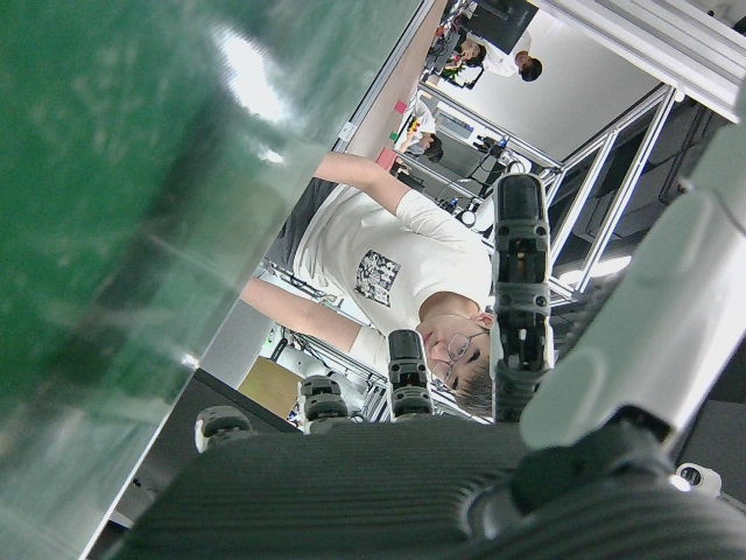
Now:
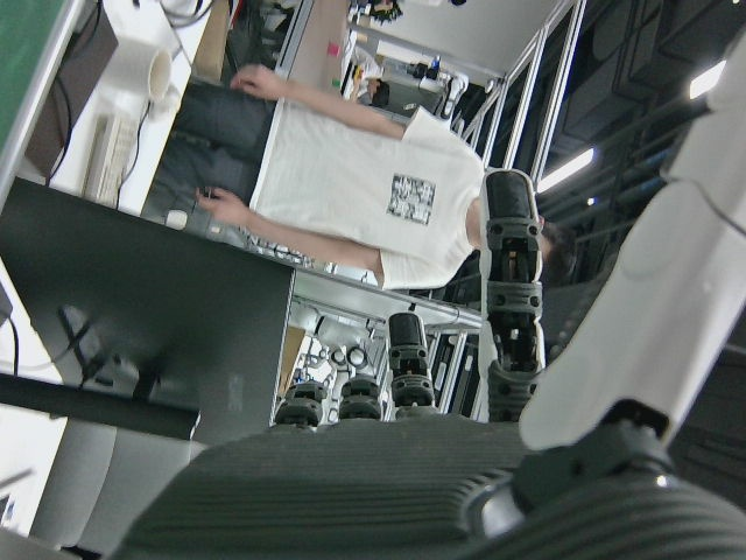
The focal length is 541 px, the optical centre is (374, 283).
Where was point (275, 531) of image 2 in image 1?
on the gripper
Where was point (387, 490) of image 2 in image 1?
on the gripper
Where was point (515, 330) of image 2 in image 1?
moved
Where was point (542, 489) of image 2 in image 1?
on the gripper
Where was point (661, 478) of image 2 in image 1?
on the gripper
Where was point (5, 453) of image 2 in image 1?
out of view
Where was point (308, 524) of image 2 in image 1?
on the gripper
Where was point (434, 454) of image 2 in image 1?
on the gripper
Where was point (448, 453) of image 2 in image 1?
on the gripper
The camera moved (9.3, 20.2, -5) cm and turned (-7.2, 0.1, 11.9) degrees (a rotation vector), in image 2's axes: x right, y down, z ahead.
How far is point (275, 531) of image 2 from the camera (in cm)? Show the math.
In image 1: it moves with the camera, so can't triangulate
Estimated depth ≈ 9.3 cm
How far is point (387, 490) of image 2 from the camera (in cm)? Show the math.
In image 1: it moves with the camera, so can't triangulate
Estimated depth ≈ 10.0 cm
